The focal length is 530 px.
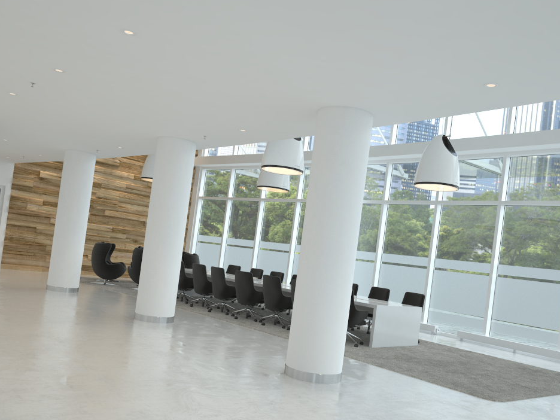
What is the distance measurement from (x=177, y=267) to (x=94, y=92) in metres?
3.30

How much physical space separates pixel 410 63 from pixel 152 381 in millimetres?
3714

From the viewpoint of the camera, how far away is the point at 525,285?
36.9ft

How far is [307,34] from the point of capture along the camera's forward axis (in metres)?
4.30

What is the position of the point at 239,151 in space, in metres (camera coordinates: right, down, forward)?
(-1.43, -2.03, 18.76)

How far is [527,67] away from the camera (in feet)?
14.4

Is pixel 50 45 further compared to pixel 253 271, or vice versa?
pixel 253 271

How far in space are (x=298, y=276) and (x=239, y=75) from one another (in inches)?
90.6

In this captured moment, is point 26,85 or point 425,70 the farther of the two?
point 26,85

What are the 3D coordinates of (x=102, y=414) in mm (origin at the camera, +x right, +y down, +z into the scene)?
(-1318, 1520, 3837)

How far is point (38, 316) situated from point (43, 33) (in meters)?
4.51

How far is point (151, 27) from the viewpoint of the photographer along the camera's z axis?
4564 mm

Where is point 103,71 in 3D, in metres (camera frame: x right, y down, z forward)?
(-1.92, -1.50, 5.91)

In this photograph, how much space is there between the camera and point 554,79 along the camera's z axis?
4562 mm

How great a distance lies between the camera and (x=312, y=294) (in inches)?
231

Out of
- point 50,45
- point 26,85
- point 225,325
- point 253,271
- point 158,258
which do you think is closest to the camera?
point 50,45

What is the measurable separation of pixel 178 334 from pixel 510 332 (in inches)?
291

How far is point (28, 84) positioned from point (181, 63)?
2652 millimetres

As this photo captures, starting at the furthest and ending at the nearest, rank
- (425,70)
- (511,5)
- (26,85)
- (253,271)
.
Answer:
(253,271), (26,85), (425,70), (511,5)

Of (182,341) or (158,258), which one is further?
(158,258)

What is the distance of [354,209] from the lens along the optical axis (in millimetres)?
6011

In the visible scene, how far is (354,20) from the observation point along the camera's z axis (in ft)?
13.0

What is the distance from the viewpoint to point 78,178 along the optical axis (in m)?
11.6
